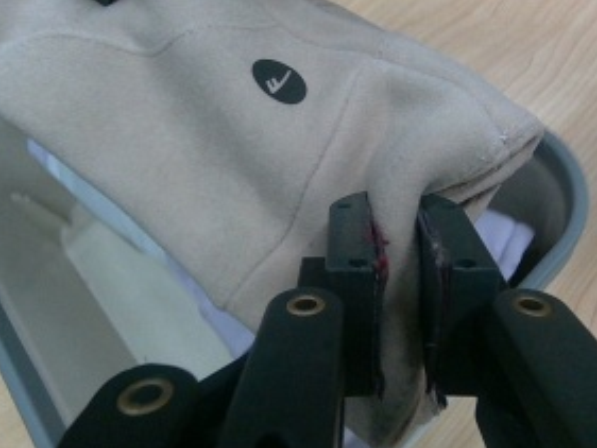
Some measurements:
Q1. Which is nearer to us in this shot, the point at (26, 26) or the point at (453, 141)? Answer in JSON.
A1. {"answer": "point at (453, 141)"}

Q2. Give the depth of the point at (94, 132) relative to the camera. [cm] Answer in JSON.
A2. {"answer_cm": 13.7}

Q3. how far away is the point at (26, 26) from the point at (26, 436)
[cm] Answer in JSON.
A3. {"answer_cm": 21.2}

Q4. what depth is the point at (328, 111) at
[cm] Answer in JSON.
A4. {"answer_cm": 12.7}

Q5. How far is the point at (26, 436) from where the picture was taken (cm)? Answer in JSON.
A5. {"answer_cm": 25.5}

